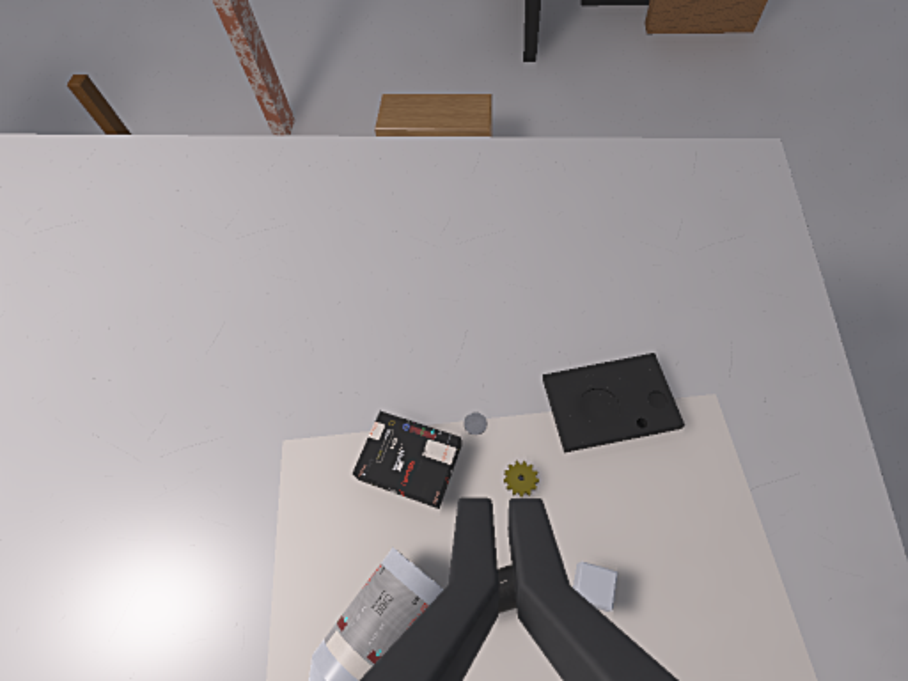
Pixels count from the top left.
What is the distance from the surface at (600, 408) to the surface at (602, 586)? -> 0.165 m
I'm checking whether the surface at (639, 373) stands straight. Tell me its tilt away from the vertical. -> 90°
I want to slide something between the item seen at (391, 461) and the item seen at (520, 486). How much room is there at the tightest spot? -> 0.048 m
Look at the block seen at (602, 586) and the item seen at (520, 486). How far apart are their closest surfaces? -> 0.070 m
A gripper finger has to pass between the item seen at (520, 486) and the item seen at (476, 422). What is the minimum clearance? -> 0.042 m
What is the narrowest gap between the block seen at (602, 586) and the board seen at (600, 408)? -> 0.100 m
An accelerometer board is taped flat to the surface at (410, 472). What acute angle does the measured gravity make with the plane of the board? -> 90°
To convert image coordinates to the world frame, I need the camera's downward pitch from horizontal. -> 62°
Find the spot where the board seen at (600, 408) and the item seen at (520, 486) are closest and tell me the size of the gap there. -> 0.034 m
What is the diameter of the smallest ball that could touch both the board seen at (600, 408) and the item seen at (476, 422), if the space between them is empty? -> 0.067 m
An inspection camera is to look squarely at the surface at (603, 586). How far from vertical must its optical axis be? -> 1°
